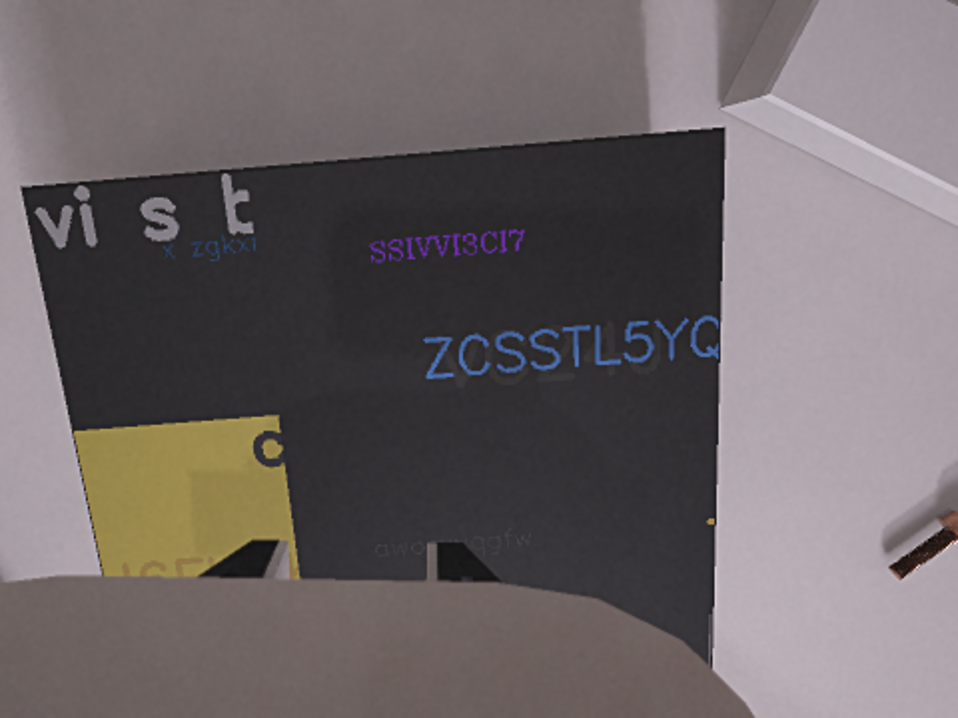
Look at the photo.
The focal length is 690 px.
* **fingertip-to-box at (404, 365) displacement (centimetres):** 0.6 to the right, 1.9 up, 5.1 forward
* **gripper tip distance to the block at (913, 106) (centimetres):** 16.1
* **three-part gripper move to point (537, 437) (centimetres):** 3.6 to the right, 0.2 up, 5.1 forward
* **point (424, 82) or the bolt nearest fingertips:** point (424, 82)
